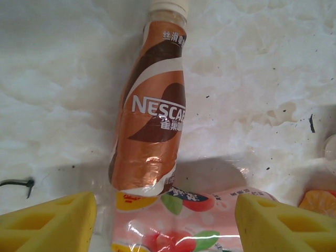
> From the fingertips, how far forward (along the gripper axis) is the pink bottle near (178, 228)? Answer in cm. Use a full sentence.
The forward offset of the pink bottle near (178, 228) from the gripper's fingertips along the approach axis is 4.7 cm.
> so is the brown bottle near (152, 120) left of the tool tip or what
yep
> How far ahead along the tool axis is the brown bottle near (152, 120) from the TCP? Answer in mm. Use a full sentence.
Counting only the direction the gripper points, the brown bottle near (152, 120) is ahead of the jaw tips by 68 mm.
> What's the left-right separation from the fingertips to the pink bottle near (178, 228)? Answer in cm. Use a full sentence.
Compared with the fingertips, the pink bottle near (178, 228) sits off to the side by 1.0 cm right.
